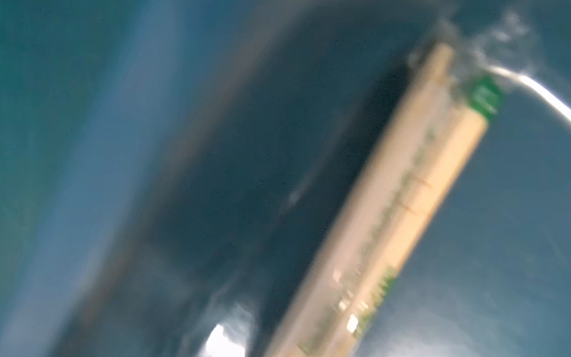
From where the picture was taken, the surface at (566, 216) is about 3.3 inches away.
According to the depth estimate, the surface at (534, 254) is 3.4 inches from the camera.
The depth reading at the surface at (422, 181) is 3.2 inches.
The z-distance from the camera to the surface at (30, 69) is 3.7 inches.
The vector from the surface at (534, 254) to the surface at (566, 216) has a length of 0.4 inches.
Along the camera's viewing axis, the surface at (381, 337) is 3.8 inches out.
